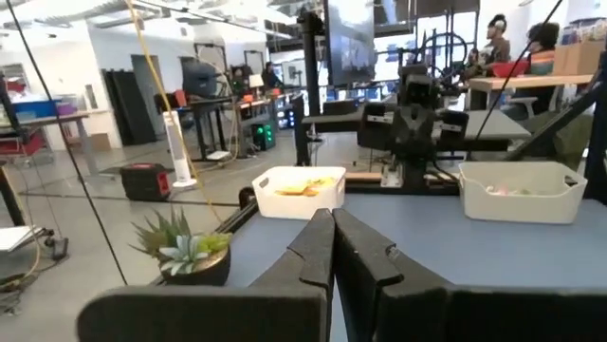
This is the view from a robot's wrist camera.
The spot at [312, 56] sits 1.20 m from the camera.
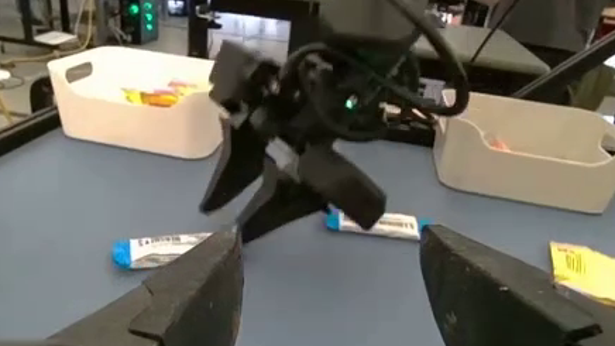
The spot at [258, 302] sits 0.31 m from the camera.
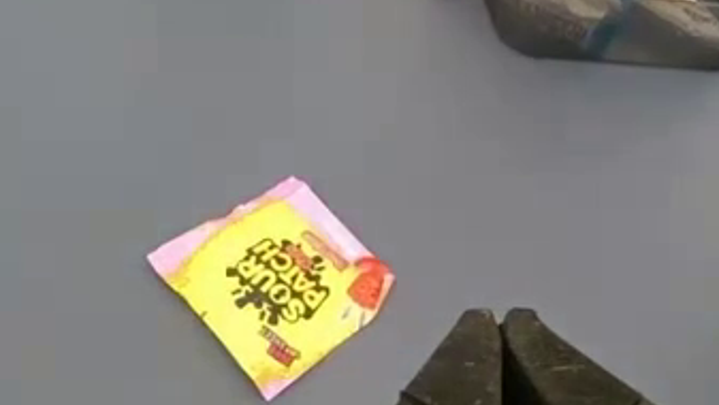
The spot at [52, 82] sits 0.34 m from the camera.
